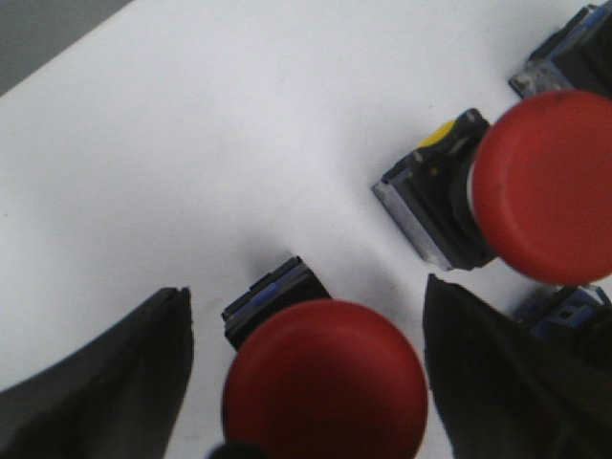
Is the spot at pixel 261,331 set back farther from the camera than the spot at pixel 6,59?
nope
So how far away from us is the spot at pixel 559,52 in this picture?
about 14.3 cm
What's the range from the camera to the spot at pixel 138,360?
about 8.8 cm
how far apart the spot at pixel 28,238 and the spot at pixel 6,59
about 6.0 cm
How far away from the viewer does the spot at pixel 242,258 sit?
about 15.9 cm
